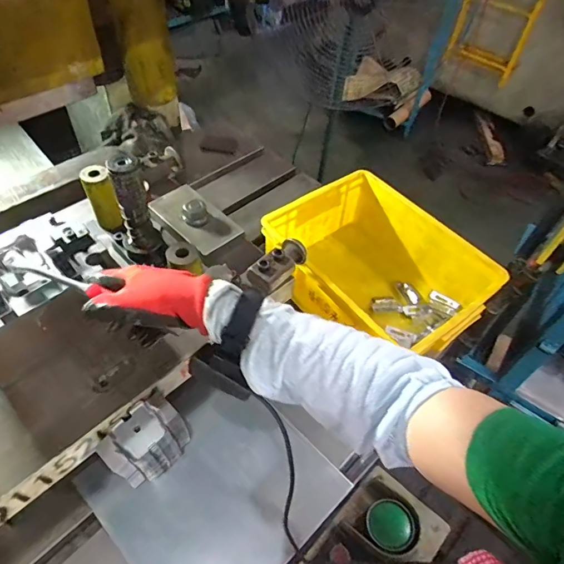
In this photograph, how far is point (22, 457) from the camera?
1.494ft

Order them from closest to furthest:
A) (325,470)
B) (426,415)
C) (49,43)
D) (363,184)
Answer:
(49,43), (426,415), (325,470), (363,184)

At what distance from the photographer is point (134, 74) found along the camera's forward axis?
0.337 meters

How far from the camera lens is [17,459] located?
17.87 inches

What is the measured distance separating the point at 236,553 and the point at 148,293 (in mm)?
364

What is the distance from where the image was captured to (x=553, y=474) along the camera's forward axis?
0.256 meters

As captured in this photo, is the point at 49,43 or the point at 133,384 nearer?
the point at 49,43

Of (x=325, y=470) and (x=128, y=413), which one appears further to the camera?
(x=325, y=470)

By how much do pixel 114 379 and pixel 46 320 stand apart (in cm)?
13.1

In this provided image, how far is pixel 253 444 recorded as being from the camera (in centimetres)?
60.8

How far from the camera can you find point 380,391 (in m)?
0.357

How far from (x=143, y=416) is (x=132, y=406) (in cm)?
1.9

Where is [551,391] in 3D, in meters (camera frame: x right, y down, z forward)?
(0.648, 0.264, 1.010)

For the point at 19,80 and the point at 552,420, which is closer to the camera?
the point at 19,80

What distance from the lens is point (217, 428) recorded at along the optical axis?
613 mm

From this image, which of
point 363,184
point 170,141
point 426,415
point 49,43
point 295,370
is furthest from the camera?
point 170,141

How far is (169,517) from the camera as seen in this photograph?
547mm

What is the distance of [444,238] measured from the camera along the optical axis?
0.755 metres

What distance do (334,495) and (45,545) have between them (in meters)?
0.380

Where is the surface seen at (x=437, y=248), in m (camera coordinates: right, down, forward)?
(0.288, -0.061, 0.779)

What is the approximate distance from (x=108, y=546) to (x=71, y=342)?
258 millimetres

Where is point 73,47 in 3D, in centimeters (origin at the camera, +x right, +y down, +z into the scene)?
(-15.0, -16.9, 30.3)

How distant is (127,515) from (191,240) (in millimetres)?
390
